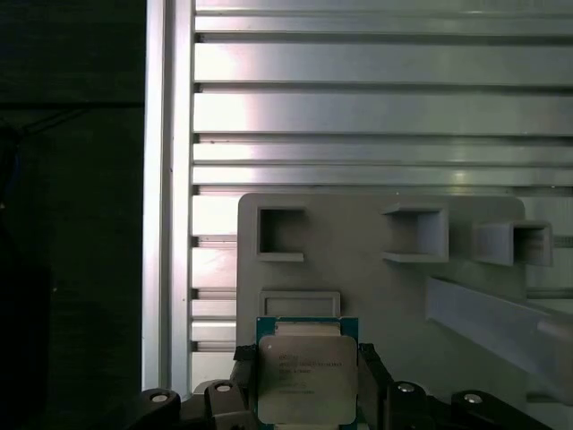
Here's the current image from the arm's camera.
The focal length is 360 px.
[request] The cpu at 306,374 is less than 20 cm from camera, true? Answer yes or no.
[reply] yes
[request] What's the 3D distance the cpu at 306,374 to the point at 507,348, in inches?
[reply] Somewhere around 4.0 in.
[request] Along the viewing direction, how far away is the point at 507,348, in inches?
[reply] 6.7 in, roughly.
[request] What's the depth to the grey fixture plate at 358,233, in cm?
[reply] About 26.6 cm.
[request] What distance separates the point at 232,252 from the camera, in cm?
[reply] Estimated at 27.2 cm.
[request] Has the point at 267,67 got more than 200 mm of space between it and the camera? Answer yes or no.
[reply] yes
